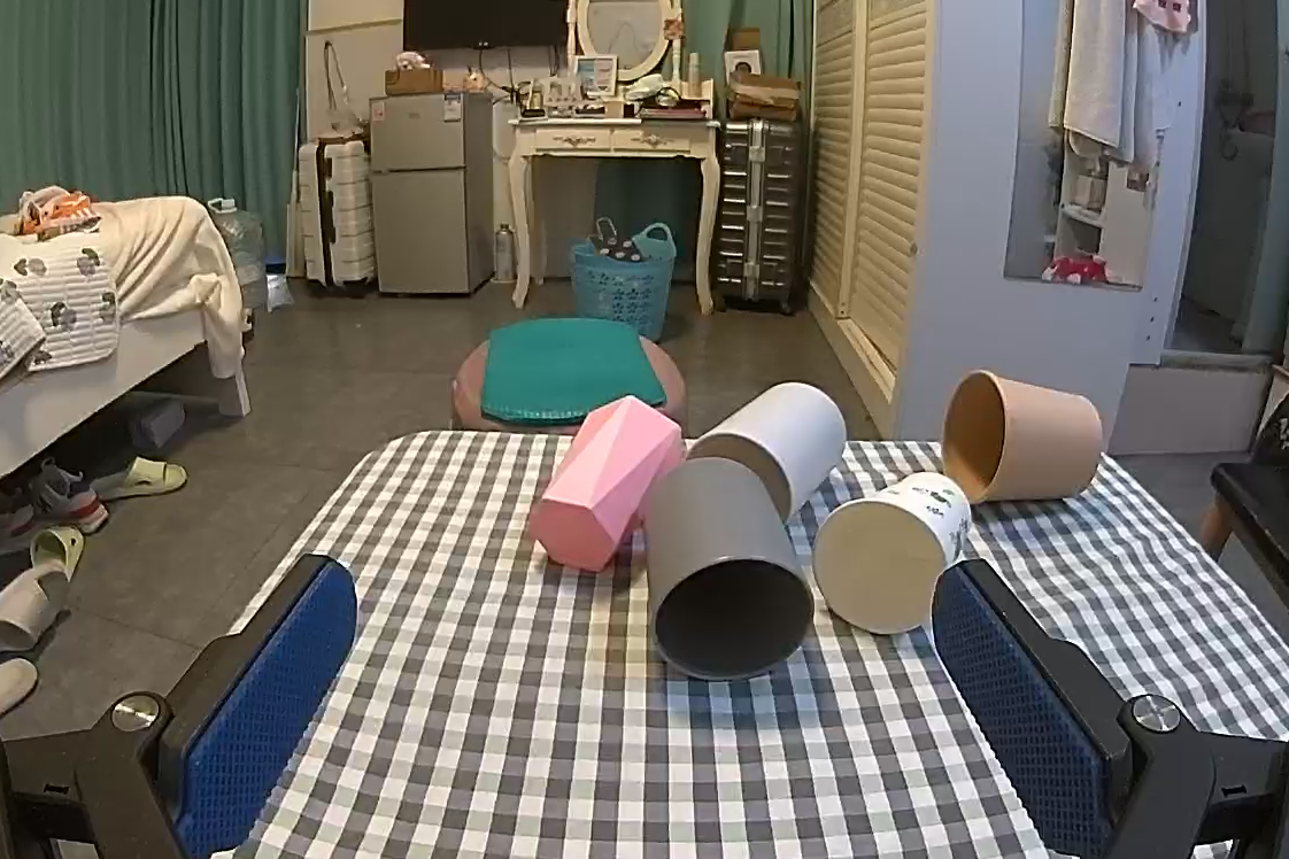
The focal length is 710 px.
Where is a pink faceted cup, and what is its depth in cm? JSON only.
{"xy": [606, 496], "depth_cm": 36.5}
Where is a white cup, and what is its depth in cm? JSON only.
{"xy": [784, 445], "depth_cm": 38.5}
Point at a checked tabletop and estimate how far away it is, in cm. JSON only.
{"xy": [554, 818], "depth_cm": 22.2}
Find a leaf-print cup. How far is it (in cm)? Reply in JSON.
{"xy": [887, 554], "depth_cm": 31.2}
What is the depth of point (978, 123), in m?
1.260
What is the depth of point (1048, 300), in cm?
137.3
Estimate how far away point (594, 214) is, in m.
2.810
